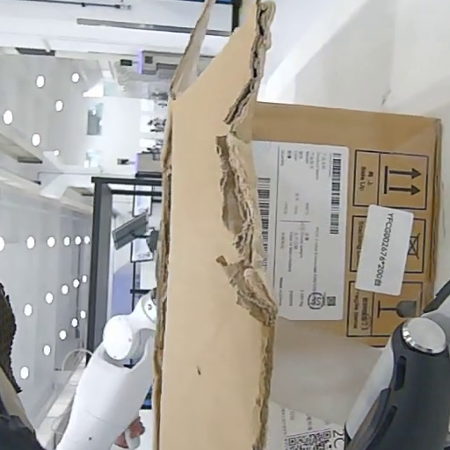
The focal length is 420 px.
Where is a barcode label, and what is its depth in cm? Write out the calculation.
Pixel: (335, 168)
Edges: (334, 235), (337, 155)
Size in the image = √((337 − 334)² + (235 − 155)²) = 80 px
Actual size ≈ 4.5 cm
Distance = focal length × actual size / size in the image = 420 × 4.5 / 80 = 23.6 cm
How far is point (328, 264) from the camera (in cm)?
23.1
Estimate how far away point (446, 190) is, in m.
0.237
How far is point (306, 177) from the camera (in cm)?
23.1
